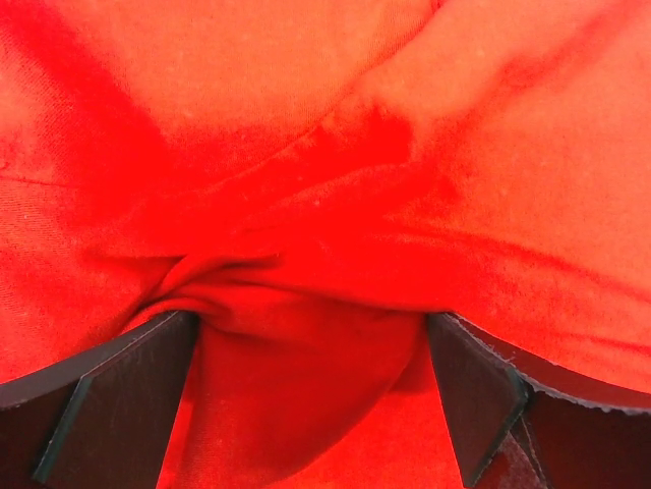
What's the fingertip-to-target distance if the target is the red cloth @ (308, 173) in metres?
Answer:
0.051 meters
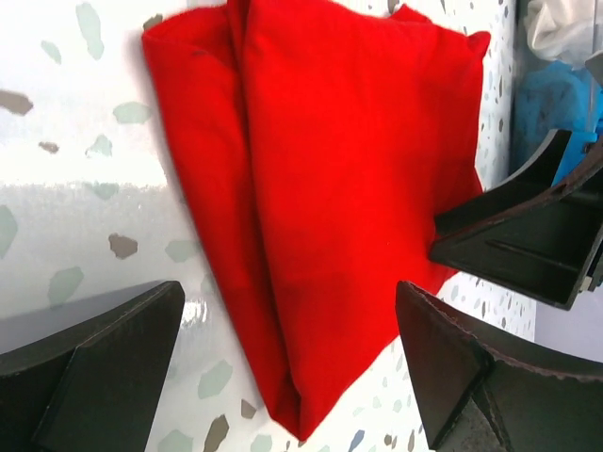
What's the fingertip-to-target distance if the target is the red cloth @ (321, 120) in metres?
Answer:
0.084 meters
